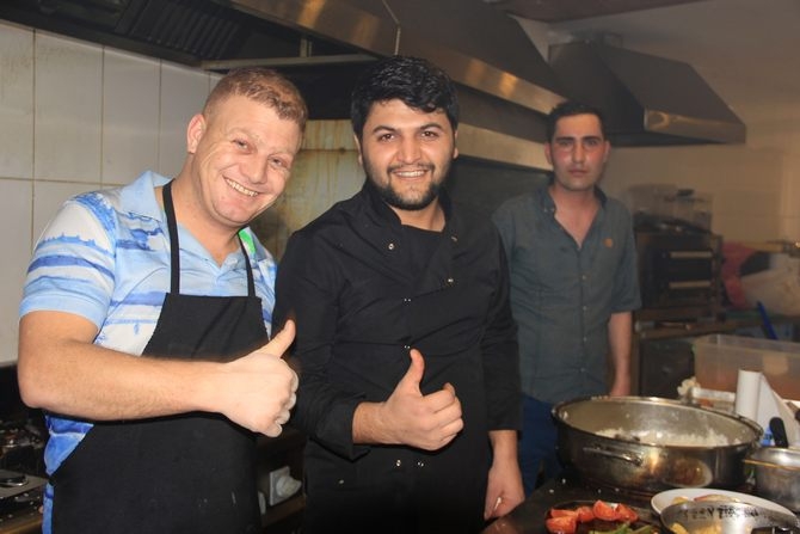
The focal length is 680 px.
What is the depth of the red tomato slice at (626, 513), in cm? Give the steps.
Endpoints: (615, 516), (638, 516)
Actual span ≈ 4.4 cm
Span in the image = 638 - 615 = 23 px
Distance = focal length · actual span / span in the image = 680 · 4.4 / 23 = 130.1 cm
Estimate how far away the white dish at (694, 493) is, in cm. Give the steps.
Endpoints: (651, 508), (788, 509)
Actual span ≈ 25.8 cm
Span in the image = √((788 - 651)² + (509 - 508)²) = 137 px
Distance = focal length · actual span / span in the image = 680 · 25.8 / 137 = 128.1 cm
